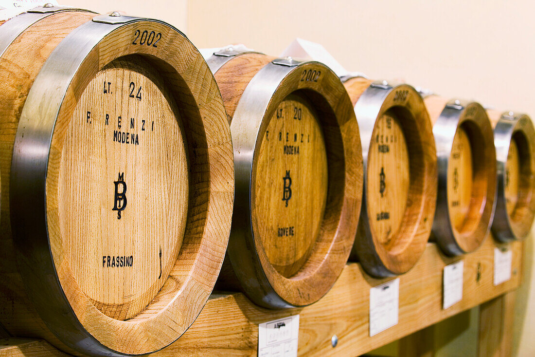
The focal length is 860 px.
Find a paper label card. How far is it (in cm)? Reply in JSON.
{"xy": [384, 306], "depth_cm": 131.8}
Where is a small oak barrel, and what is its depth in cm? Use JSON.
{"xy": [289, 178], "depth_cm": 107.2}
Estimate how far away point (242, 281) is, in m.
1.01
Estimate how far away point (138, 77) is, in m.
0.86
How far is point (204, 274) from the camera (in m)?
0.92
